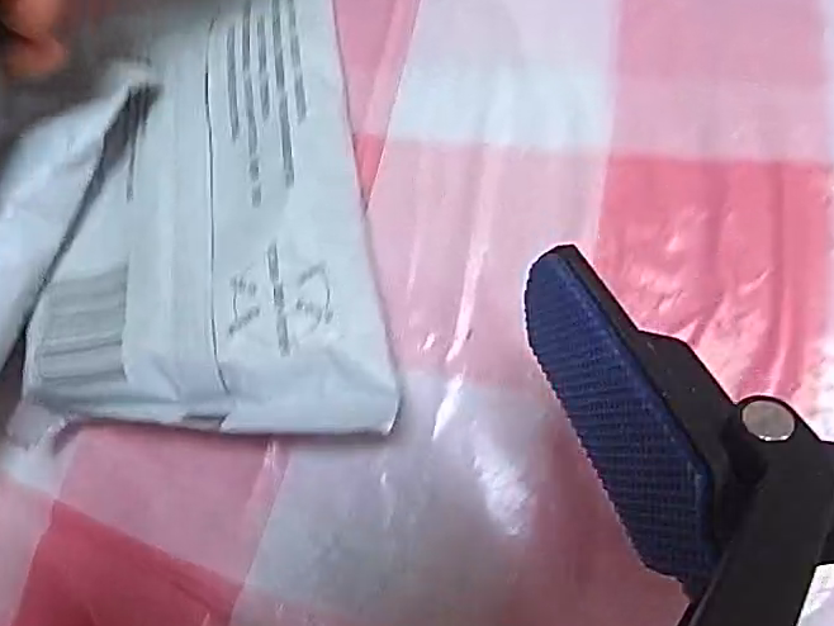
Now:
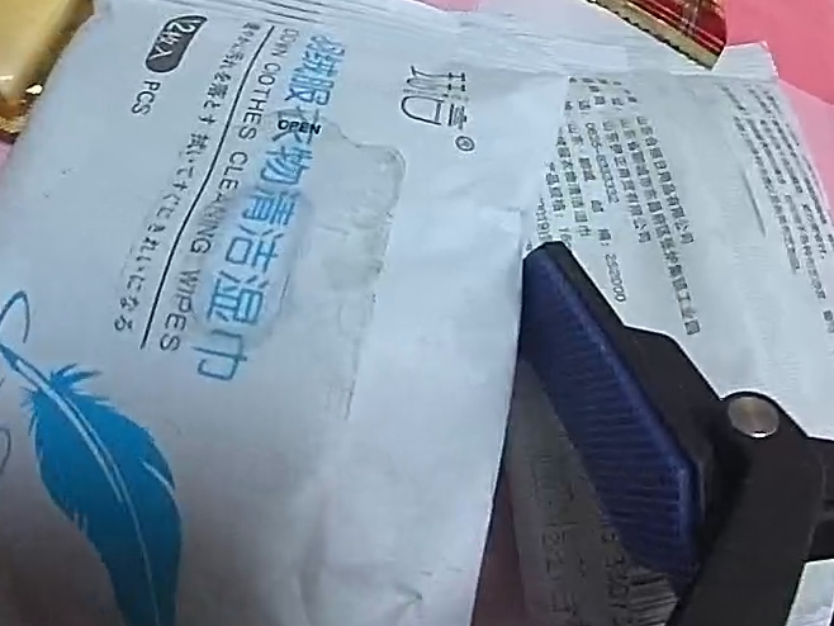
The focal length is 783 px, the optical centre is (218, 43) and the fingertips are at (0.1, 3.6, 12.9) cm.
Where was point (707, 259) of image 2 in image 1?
[149, 170]
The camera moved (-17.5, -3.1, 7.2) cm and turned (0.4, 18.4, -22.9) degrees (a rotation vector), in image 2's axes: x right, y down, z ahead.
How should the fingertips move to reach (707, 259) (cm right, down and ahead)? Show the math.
Same point in image 1: (149, 170)
Lens distortion: too large to triangulate
Depth: about 11.5 cm
Right of the camera: about 8.7 cm
Down from the camera: about 3.8 cm
From the fingertips = (right, down, depth) - fingertips = (8.7, 3.8, 11.5) - (0.1, 3.6, 12.9) = (8.6, 0.2, -1.4) cm
Would closing now pinch that exact spot? no
